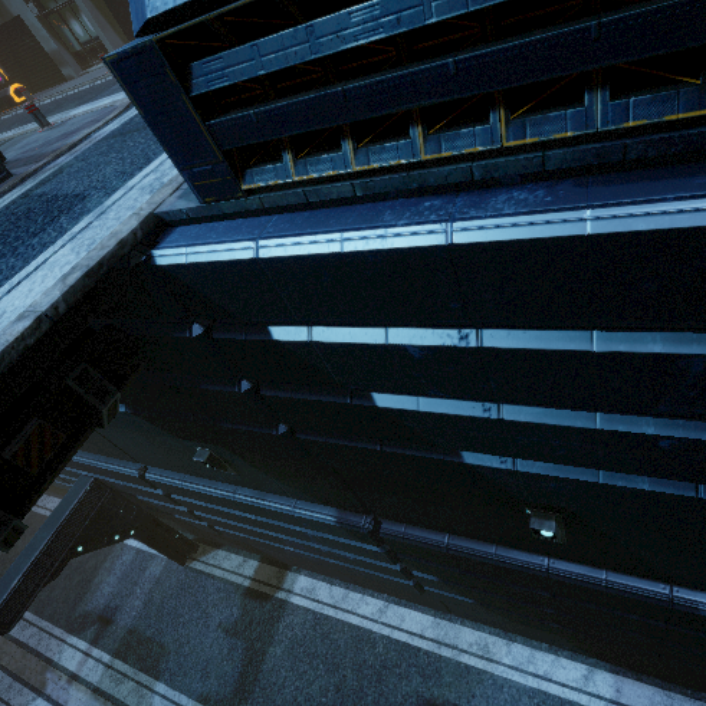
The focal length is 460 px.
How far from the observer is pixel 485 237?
8.37 feet

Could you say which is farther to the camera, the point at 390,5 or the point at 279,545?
the point at 279,545

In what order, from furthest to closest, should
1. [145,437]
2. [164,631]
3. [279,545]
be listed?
[164,631] → [279,545] → [145,437]

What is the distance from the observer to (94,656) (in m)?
15.5

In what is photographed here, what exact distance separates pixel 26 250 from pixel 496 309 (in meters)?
4.57

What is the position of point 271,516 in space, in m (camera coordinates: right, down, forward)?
(-1.62, 3.24, 9.75)

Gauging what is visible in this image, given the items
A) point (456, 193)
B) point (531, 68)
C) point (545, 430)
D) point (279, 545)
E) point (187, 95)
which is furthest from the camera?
point (279, 545)

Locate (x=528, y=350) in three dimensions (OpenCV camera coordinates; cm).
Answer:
(123, -3, 314)

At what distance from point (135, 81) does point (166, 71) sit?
0.30 metres

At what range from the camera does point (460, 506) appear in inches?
252

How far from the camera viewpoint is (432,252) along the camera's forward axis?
2.76m

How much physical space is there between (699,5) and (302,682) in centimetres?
1494

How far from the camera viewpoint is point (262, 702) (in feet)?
42.0

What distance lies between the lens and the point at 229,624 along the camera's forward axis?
47.3ft

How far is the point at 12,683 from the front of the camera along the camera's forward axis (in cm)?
1604

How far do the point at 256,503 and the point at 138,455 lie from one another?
3047 mm

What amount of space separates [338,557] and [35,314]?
341 inches

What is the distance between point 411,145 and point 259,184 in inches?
49.5

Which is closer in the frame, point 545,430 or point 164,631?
point 545,430

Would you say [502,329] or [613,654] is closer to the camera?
[502,329]

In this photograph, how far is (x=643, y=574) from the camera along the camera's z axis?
19.7 ft

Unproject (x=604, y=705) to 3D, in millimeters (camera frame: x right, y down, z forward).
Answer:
(5312, 7327, 10083)

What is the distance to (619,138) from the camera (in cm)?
228
